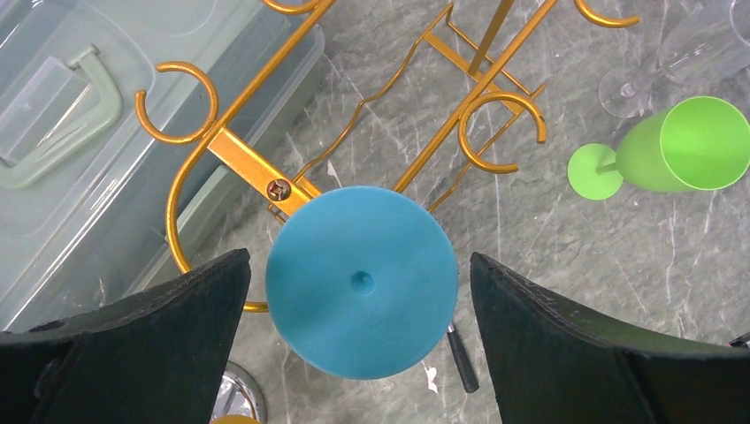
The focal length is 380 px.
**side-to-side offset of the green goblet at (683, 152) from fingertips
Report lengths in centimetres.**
It comes to 32.5 centimetres right.

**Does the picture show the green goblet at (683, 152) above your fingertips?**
Yes.

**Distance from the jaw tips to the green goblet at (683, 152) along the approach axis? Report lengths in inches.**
Still 8.7 inches.

